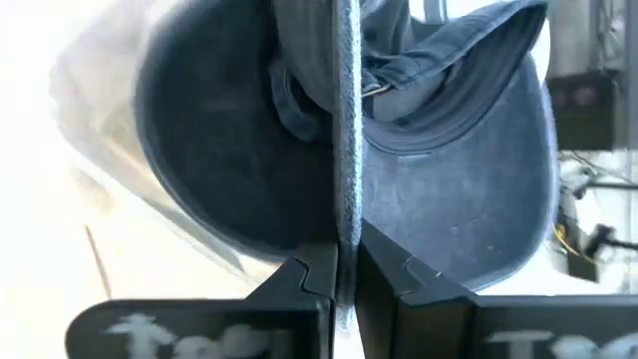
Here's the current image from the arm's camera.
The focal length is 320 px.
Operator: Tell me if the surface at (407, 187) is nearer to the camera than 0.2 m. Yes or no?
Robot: Yes
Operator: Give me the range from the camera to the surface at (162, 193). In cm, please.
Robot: 22.5 cm
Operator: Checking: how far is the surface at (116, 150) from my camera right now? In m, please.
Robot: 0.207 m
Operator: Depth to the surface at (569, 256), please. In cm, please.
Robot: 273.0 cm
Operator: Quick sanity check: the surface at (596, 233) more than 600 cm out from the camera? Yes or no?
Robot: No
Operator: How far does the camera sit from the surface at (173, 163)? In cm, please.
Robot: 14.0 cm
